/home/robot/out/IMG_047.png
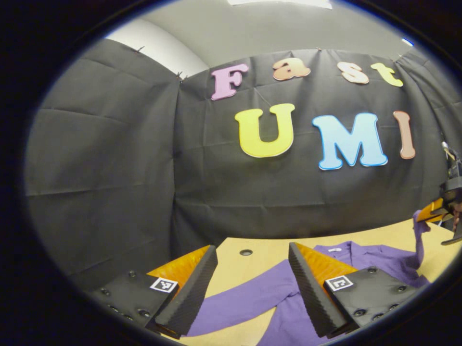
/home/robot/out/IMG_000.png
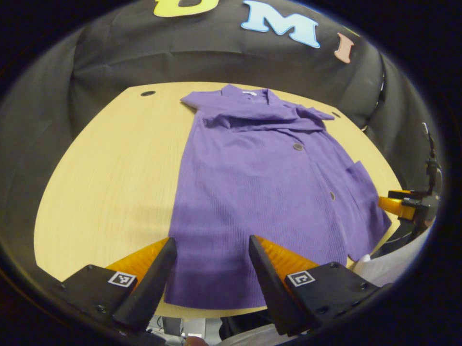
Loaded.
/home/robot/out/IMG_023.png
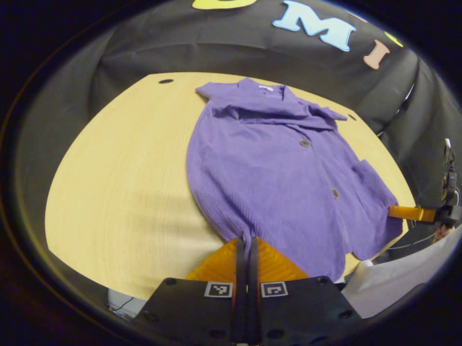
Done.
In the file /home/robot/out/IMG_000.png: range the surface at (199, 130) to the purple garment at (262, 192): 17 cm
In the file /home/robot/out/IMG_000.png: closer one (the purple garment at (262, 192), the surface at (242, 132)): The purple garment at (262, 192)
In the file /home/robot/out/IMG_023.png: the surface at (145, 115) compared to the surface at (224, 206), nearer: The surface at (224, 206)
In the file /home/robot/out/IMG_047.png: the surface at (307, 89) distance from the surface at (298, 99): 10 cm
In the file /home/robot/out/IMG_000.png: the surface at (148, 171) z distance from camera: 21 cm
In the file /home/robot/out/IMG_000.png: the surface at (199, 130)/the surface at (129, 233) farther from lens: The surface at (199, 130)
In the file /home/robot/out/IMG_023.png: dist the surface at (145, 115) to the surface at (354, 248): 50 cm
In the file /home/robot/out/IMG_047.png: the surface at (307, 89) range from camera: 68 cm
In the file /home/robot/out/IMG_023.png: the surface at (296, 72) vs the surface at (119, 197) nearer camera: The surface at (119, 197)
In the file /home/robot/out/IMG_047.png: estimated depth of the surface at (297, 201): 65 cm
